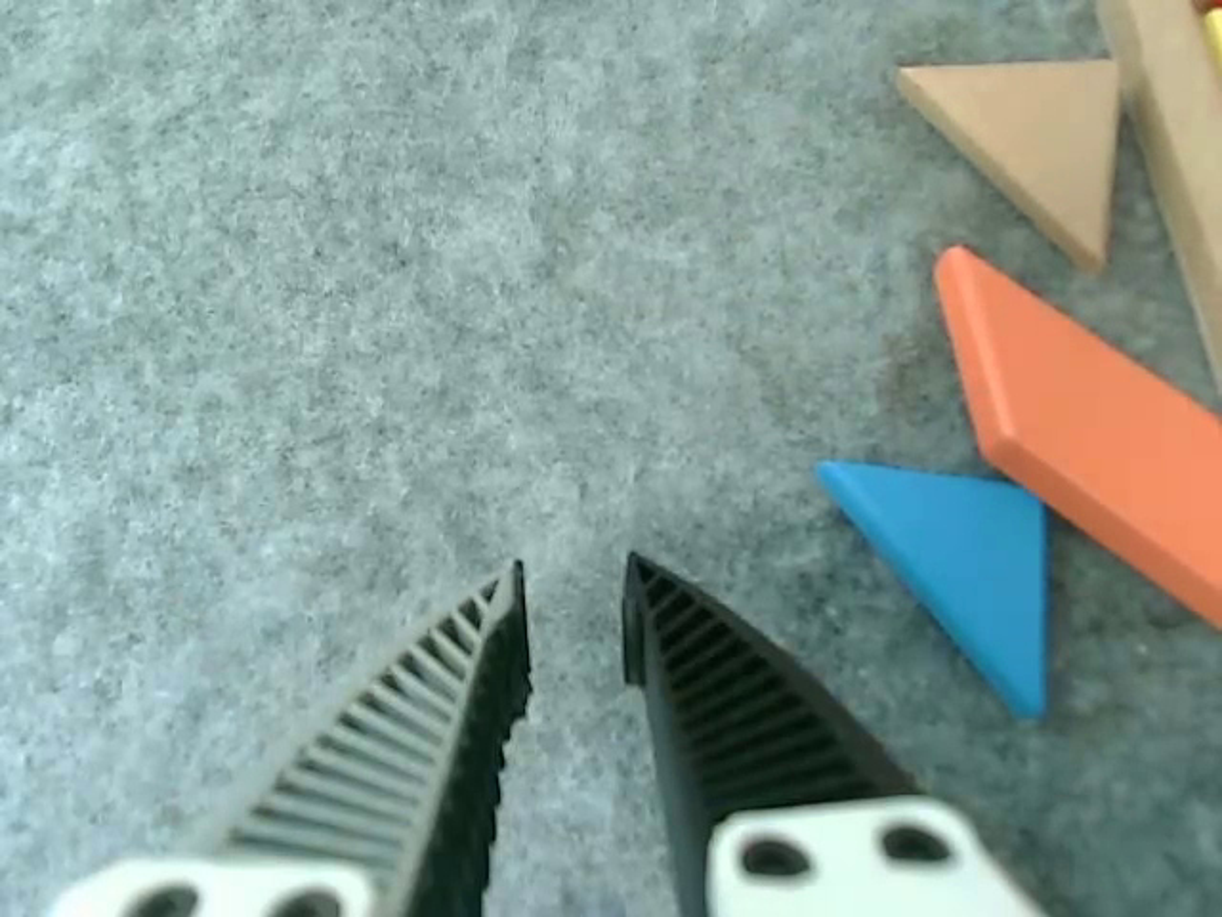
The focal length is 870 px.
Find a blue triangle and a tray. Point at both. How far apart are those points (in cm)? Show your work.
Blue triangle: at (955, 562), depth ~ 12.4 cm
Tray: at (1175, 115), depth ~ 13.1 cm
Offset across the image ~ 7.6 cm
Depth offset = 13.1 - 12.4 = 0.7 cm
Total distance = sqrt(offset across the image**2 + depth offset**2) = sqrt(7.6**2 + 0.7**2) = 7.6 cm
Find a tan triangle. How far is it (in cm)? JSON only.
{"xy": [1032, 125], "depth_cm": 13.5}
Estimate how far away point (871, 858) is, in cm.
7.4
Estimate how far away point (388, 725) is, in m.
0.10
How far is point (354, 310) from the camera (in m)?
0.15
